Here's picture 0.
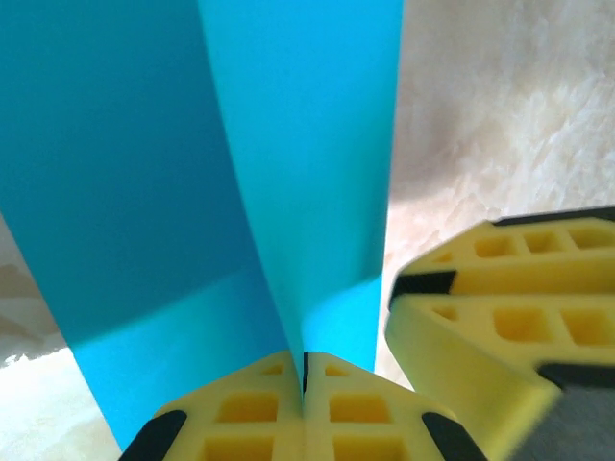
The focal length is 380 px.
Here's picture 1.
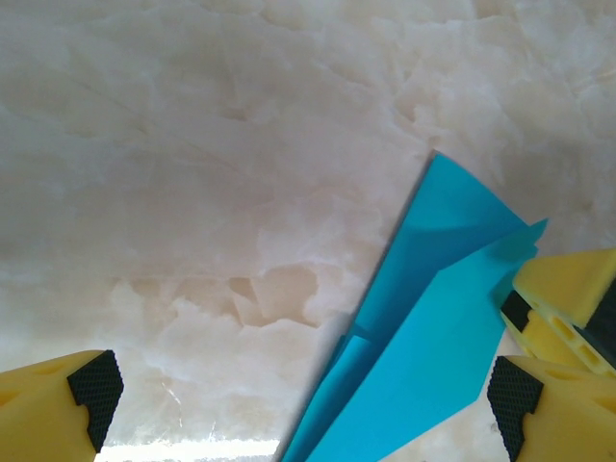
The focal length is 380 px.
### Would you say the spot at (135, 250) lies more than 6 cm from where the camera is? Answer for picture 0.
Yes.

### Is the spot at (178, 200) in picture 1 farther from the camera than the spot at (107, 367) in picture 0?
Yes.

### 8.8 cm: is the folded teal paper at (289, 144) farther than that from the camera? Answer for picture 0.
Yes.

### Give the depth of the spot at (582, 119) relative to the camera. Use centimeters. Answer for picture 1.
24.2 cm.

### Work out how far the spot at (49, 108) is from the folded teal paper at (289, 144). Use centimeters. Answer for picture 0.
6.3 cm.

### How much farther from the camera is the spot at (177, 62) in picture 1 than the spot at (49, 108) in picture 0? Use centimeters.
6.8 cm.

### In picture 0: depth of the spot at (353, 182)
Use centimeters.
14.0 cm.

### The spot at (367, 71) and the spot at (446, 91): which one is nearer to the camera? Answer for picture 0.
The spot at (367, 71).

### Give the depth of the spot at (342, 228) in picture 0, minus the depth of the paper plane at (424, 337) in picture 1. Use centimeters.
-4.8 cm.

